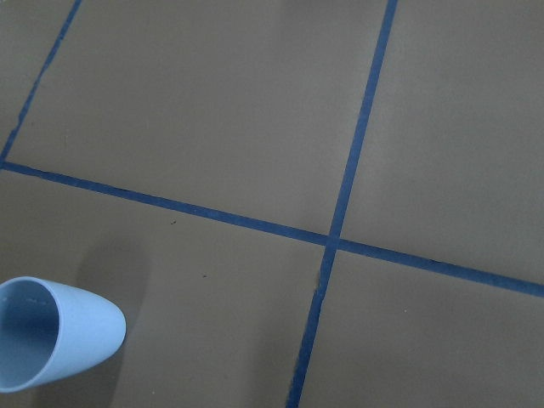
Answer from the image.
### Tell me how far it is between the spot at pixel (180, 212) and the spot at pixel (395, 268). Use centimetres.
That's roughly 21.3 cm.

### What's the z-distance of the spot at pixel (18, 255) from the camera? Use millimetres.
418 mm from the camera.

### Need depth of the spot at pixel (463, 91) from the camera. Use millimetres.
The depth is 378 mm.

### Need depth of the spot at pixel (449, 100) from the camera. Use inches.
About 14.9 in.

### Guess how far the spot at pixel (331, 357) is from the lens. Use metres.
0.331 m.

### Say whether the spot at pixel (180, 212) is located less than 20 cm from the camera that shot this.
No.

